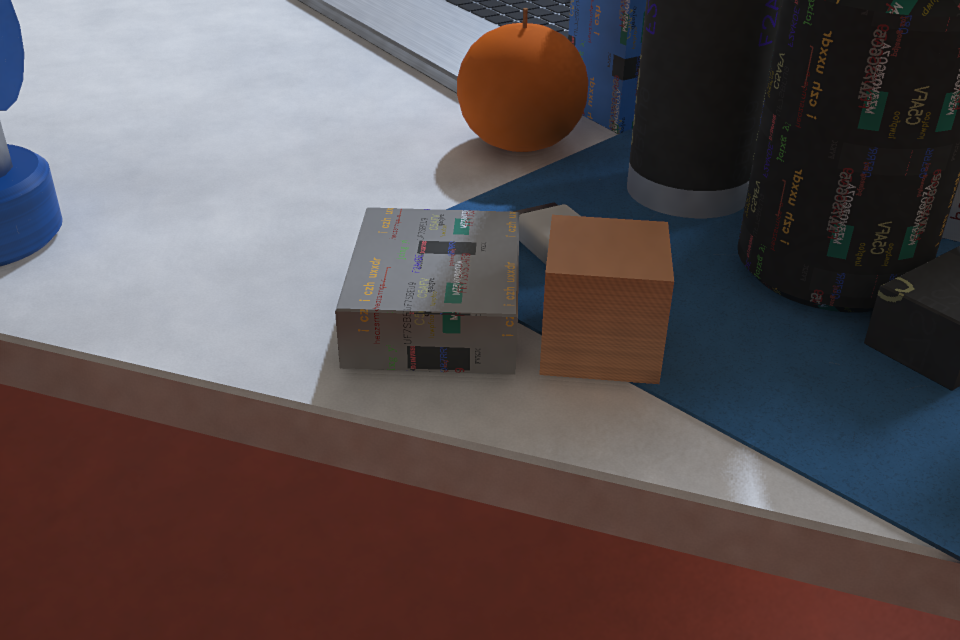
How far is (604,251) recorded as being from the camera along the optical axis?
14.21 inches

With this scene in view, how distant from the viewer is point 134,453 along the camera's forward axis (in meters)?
1.27

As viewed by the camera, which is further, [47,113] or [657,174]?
[47,113]

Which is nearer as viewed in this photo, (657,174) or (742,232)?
(742,232)

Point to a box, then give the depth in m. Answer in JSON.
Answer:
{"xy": [431, 292], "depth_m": 0.369}

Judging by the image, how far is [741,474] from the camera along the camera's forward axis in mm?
330

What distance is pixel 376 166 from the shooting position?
535 millimetres

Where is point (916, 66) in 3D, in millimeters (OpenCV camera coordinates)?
(157, -91, 348)

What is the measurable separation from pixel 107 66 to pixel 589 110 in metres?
0.34

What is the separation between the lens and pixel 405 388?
14.46 inches

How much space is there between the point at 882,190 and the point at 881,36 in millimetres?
60

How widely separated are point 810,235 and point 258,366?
0.750 feet

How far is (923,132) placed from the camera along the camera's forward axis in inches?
14.25

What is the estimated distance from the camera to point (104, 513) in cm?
118.3

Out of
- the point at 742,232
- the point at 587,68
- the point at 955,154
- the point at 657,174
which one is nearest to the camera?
the point at 955,154

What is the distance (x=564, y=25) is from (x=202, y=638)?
0.73 metres

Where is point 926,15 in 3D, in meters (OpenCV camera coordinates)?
(0.156, -0.107, 0.338)

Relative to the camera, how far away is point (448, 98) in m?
0.62
